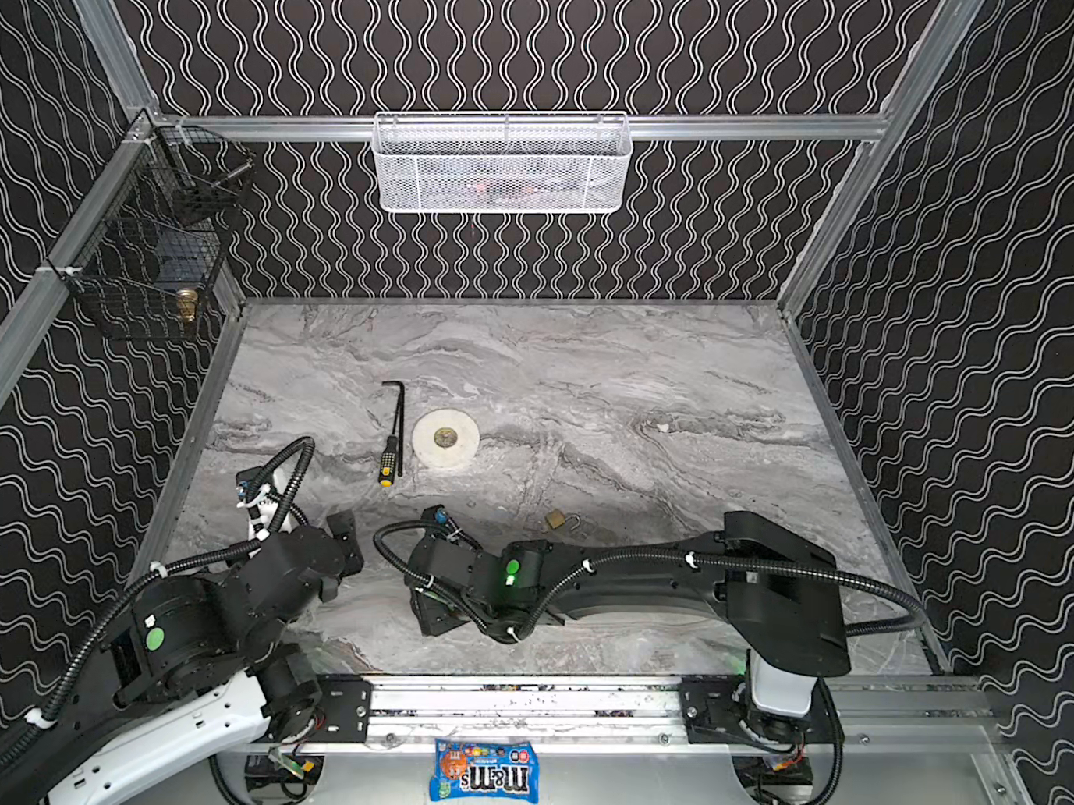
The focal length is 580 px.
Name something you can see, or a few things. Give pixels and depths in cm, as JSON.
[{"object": "aluminium base rail", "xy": [430, 709], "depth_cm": 77.1}]
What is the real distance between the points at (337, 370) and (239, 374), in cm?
18.6
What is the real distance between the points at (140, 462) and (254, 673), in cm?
45.0
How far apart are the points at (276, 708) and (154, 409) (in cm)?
55.8
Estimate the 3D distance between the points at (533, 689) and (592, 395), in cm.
50.1
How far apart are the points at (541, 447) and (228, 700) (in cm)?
58.1
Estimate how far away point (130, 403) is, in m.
0.91
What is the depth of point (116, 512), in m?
0.87
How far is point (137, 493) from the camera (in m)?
0.93
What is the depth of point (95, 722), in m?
0.43
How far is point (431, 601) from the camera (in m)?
0.61
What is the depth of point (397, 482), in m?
0.96
